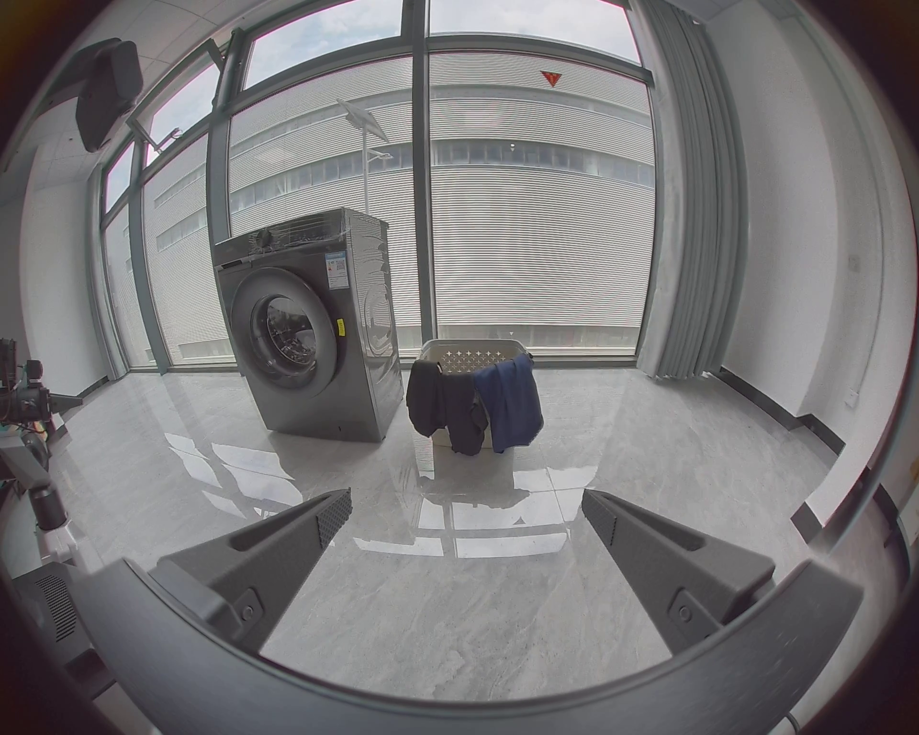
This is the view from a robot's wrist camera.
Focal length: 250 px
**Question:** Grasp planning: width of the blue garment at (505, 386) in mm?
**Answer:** about 168 mm

